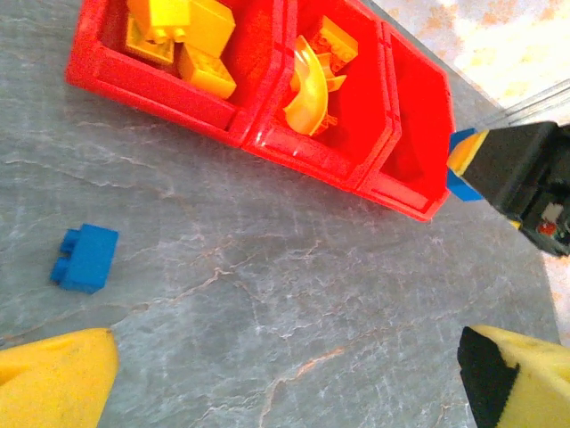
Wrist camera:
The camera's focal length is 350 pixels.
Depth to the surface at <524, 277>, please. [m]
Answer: Roughly 0.583 metres from the viewpoint.
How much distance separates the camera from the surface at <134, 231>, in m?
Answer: Approximately 0.231 metres.
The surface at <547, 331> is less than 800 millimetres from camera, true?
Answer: Yes
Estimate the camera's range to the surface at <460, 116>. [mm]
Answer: Looks like 622 millimetres.
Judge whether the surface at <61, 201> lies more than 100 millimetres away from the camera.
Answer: Yes
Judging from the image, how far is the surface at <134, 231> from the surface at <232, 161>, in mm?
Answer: Roughly 102 millimetres.
